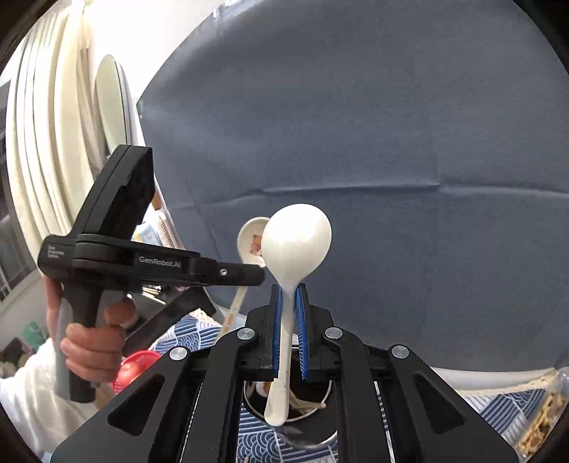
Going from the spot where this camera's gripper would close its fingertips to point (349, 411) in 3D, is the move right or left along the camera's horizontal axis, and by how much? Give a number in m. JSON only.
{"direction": "right", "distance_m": 0.017}

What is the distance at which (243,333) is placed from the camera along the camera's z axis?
0.262 feet

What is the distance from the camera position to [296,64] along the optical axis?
17.6cm

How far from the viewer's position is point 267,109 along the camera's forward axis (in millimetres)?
222

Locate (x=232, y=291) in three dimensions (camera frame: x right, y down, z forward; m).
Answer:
(-0.123, 0.132, 0.503)

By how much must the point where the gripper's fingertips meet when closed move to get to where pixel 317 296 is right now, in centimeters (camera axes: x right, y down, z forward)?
(5.0, 5.4, 19.5)

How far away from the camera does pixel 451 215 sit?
0.521 ft

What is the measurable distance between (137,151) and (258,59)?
0.175 m

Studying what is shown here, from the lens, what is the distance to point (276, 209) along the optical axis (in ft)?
0.942

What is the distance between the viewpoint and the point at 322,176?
0.225 metres

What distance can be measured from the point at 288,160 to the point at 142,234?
0.616 m

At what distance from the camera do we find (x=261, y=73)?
0.659 ft

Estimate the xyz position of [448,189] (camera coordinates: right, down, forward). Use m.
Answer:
(0.146, -0.042, 0.151)

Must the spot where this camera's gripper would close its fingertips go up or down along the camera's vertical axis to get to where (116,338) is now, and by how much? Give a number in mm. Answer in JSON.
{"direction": "down", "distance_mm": 41}

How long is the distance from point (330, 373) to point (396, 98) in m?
0.201

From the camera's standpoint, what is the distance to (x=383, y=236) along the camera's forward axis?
0.215 meters

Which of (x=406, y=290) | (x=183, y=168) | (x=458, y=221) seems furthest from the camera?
(x=183, y=168)

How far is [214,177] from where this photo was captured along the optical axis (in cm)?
33.3

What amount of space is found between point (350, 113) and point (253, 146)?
0.431ft

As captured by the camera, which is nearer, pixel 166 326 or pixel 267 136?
pixel 267 136

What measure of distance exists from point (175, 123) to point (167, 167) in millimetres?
115

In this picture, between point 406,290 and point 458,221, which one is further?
point 406,290

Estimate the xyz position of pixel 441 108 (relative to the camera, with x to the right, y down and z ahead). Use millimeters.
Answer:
(131, -106, 122)

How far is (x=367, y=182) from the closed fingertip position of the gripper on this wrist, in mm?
139

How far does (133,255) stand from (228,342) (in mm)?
72

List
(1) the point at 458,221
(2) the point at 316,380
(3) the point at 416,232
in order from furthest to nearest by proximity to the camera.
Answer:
1. (3) the point at 416,232
2. (1) the point at 458,221
3. (2) the point at 316,380

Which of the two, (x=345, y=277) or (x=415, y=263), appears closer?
(x=415, y=263)
